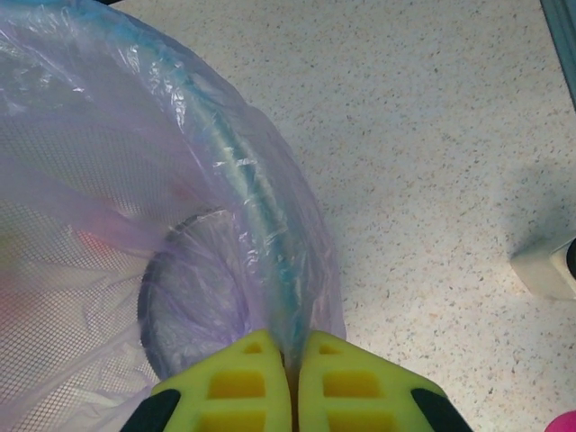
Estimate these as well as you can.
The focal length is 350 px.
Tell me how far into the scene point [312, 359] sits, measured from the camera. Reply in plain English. Relative to the camera, point [312, 359] sits at a depth of 0.074 m.
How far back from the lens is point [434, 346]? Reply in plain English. Looking through the camera, point [434, 346] is about 0.324 m away.
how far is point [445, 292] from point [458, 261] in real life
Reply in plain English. Straight-line distance, point [458, 261] to point [445, 292]: 0.032 m.
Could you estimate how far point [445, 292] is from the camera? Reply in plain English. The scene depth at point [445, 292] is 0.330 m.
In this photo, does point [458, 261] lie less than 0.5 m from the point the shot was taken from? yes
